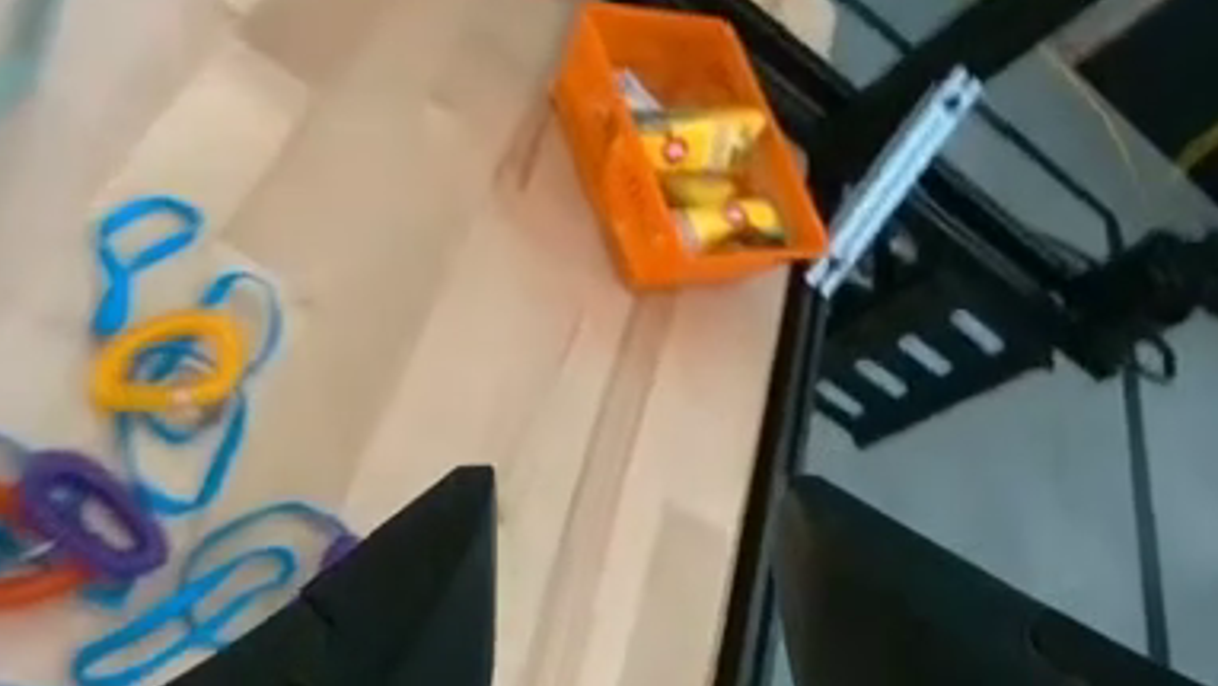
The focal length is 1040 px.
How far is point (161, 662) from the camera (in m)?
0.350
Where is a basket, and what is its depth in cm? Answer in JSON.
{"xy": [667, 46], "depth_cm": 61.2}
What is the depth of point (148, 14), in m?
0.453
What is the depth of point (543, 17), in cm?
61.7
